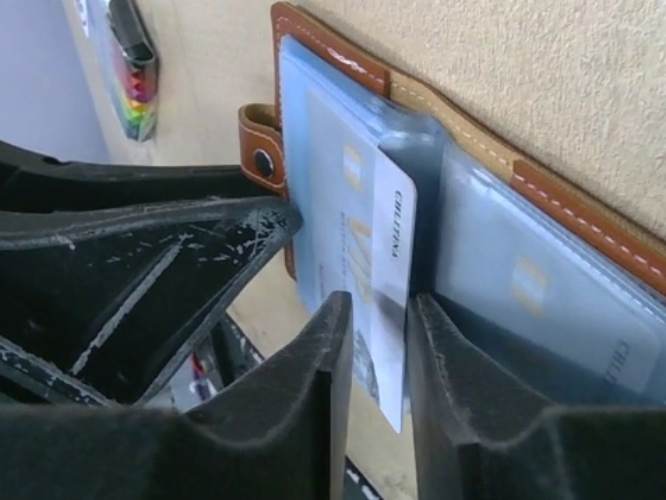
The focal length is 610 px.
### State how much farther from the camera the spot at pixel (x=388, y=416) is than the spot at pixel (x=656, y=178). Give it in centimeters. Leave out the unit.
8

### Judging from the image, how far is the spot at pixel (x=271, y=306) from the spot at pixel (x=656, y=178)? Give it in centimeters. Leave out the unit.
24

### What is the distance between the camera and the spot at pixel (x=642, y=359)? Give it in centimeters. Leave out the unit.
9

### Estimate the camera's range to the spot at pixel (x=416, y=98). Give it in centimeters. Leave out the unit.
13

